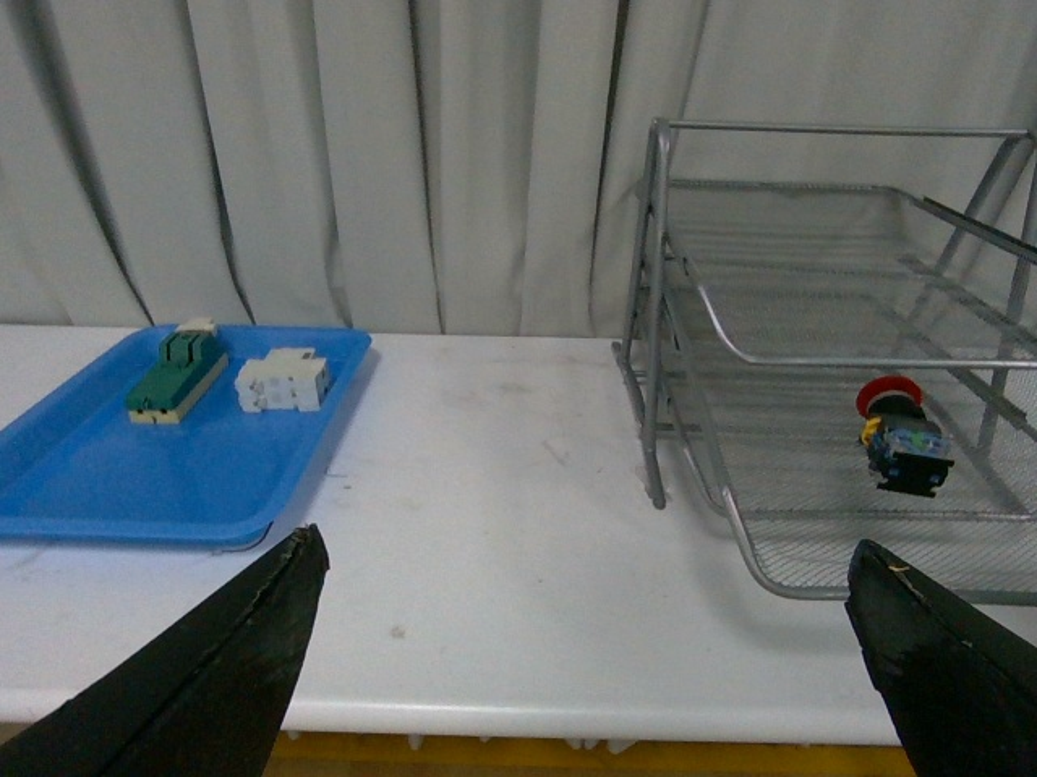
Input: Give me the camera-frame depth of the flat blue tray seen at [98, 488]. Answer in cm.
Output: 51.0 cm.
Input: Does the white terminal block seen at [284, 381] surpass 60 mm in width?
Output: Yes.
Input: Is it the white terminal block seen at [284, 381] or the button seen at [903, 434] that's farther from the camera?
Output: The white terminal block.
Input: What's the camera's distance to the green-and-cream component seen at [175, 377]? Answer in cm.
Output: 60.5 cm.
